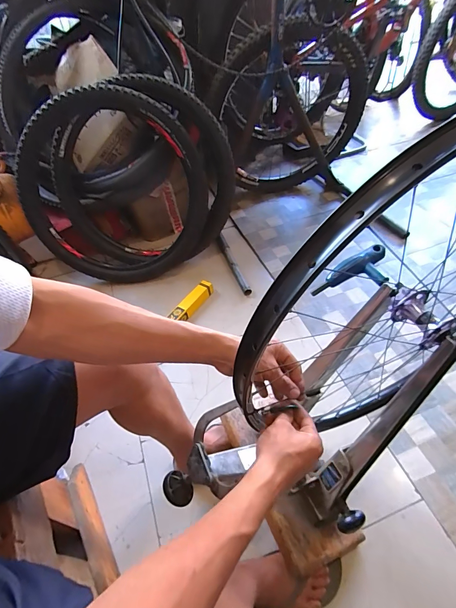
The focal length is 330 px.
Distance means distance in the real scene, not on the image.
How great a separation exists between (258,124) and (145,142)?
22.41 inches

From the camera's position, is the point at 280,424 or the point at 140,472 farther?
the point at 140,472

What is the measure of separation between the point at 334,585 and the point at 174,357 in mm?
630

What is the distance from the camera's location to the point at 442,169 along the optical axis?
1.67m

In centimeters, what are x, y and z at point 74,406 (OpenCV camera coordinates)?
(-21.5, 14.4, 47.0)

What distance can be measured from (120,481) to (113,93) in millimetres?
1132

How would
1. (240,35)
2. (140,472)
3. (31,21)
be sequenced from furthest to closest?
(240,35), (31,21), (140,472)

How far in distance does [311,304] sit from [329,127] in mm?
1312

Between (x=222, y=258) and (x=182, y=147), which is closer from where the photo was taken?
(x=182, y=147)

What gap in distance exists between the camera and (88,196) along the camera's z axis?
4.216ft

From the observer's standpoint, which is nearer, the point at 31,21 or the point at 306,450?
the point at 306,450

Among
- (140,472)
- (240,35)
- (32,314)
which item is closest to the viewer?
(32,314)

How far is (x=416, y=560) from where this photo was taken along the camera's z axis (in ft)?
2.33

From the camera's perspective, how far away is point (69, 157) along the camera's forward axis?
3.886 ft

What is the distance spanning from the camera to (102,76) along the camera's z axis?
43.71 inches

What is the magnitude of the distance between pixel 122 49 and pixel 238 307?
973 mm

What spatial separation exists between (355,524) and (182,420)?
384mm

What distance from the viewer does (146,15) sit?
1.09 meters

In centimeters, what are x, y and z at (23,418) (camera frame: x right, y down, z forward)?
(-26.9, 15.0, 44.0)

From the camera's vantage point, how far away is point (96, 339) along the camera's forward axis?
375mm

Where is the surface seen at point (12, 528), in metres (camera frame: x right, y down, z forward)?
(-0.287, 0.300, 0.445)

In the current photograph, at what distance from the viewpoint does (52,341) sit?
0.36 metres

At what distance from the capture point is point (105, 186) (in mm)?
1285
